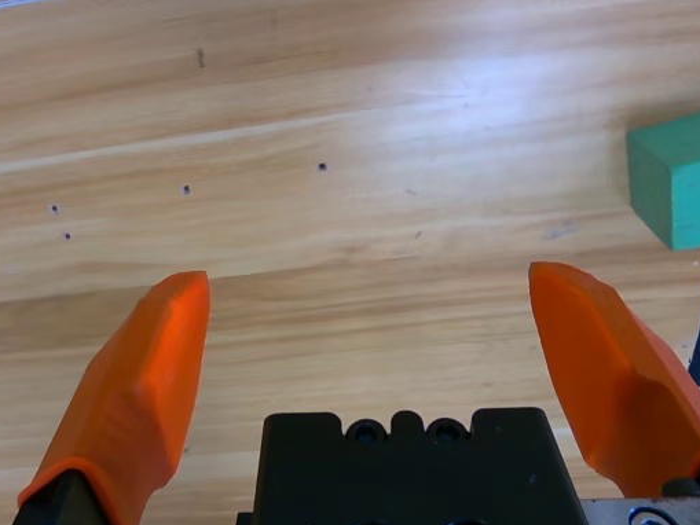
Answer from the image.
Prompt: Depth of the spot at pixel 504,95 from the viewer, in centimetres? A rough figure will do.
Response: 23 cm

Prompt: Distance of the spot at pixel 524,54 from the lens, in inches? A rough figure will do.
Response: 9 in

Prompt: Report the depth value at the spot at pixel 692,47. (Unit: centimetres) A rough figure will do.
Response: 22 cm

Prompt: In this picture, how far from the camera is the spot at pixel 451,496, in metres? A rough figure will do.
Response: 0.07 m

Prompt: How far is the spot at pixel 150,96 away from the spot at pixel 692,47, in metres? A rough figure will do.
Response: 0.23 m

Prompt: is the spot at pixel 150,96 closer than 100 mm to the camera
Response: no

